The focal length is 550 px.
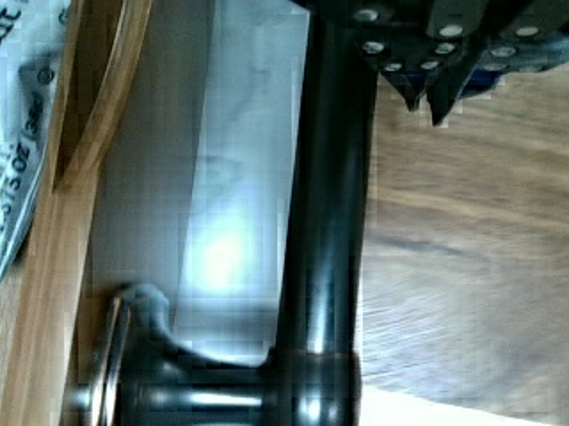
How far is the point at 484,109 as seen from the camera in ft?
0.717

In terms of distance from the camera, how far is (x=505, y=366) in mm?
206

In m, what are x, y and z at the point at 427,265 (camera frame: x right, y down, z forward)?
(0.056, 0.021, 0.212)

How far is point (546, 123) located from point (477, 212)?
0.047 metres

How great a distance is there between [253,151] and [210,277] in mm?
53

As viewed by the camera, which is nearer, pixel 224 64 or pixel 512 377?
pixel 512 377

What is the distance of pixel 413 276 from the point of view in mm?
212

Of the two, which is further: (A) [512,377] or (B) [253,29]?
(B) [253,29]

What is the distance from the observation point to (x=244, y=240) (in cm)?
21.8

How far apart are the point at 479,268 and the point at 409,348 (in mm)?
41

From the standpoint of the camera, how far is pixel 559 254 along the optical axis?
0.210 meters

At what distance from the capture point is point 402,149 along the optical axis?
21.8 centimetres

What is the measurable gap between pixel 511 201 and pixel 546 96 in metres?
0.047

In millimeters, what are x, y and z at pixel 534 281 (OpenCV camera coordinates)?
(98, 27, 209)

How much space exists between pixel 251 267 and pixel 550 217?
0.394ft

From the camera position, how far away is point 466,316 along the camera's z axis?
209 millimetres

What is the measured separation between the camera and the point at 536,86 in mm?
219

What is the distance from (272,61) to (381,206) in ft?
0.246

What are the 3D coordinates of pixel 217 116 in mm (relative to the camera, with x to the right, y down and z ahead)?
(-27, -39, 224)

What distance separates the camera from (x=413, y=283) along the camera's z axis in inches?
8.33
